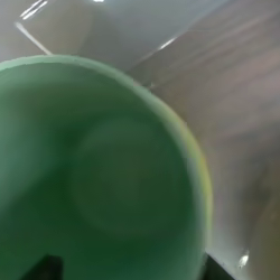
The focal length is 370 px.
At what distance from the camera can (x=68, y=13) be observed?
22.7 cm

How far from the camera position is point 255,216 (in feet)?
0.656

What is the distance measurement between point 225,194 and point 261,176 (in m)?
0.021

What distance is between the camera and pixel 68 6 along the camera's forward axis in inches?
8.95

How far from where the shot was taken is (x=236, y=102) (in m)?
0.205

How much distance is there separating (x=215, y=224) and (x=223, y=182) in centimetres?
2.4

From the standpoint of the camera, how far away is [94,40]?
0.731 ft

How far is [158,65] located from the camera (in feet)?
0.702

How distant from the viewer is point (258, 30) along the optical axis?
20.4 cm

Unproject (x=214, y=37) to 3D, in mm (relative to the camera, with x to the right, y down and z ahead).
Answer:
(42, -58, 208)

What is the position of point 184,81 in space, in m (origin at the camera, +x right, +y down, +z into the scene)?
(0.025, -0.034, 0.211)

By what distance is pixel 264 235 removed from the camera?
0.652 ft

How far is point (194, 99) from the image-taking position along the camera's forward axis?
8.24 inches

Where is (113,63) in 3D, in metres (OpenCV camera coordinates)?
(-0.016, -0.046, 0.220)
